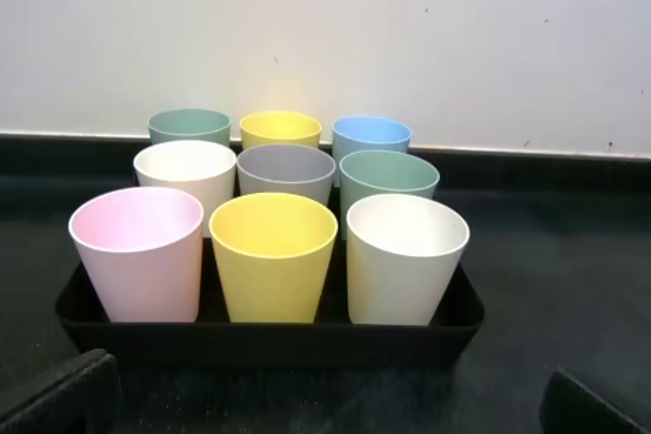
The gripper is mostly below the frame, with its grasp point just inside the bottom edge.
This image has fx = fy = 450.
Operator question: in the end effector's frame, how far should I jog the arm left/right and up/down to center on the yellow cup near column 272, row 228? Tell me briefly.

Move 36 mm left and 45 mm down.

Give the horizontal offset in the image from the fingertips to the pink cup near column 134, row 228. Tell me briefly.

Around 125 mm left.

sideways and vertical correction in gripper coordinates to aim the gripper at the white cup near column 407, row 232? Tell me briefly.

Move 54 mm right and 51 mm down.

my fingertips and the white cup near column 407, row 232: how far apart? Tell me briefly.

Distance is 223 mm.

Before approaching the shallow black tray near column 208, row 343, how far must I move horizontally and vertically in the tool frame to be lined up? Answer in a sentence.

It's 68 mm left and 95 mm down in the gripper's frame.

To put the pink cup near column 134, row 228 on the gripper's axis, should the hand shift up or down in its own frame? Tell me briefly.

Go down.

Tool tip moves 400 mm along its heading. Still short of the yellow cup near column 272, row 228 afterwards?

Nope

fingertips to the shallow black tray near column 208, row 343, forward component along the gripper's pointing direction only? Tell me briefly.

Roughly 139 mm.

